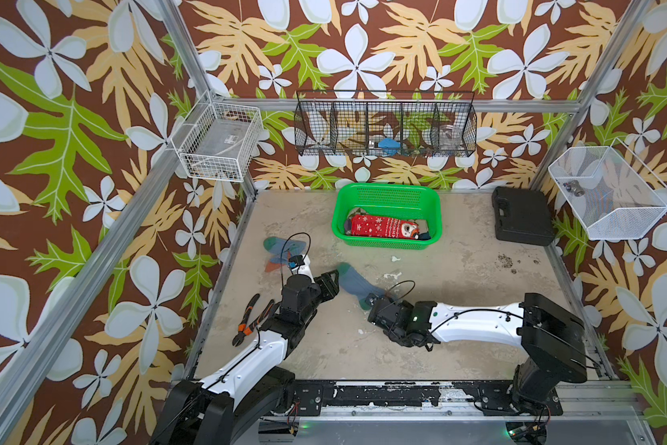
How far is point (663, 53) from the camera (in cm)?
69.4
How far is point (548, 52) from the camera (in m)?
0.839
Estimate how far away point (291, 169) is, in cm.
118.5
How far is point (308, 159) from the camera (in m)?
1.141
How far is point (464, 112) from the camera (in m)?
0.946
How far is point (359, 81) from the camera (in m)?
0.904
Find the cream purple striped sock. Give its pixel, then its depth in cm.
(424, 234), 105.4 cm
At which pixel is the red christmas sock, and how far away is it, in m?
(360, 225), 1.060 m
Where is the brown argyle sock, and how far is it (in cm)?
(358, 210), 111.4 cm
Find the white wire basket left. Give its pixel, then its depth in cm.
(216, 142), 86.2 cm
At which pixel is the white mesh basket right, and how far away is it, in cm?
(612, 194), 83.1 cm
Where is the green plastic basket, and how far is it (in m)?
(402, 216), 1.140 m
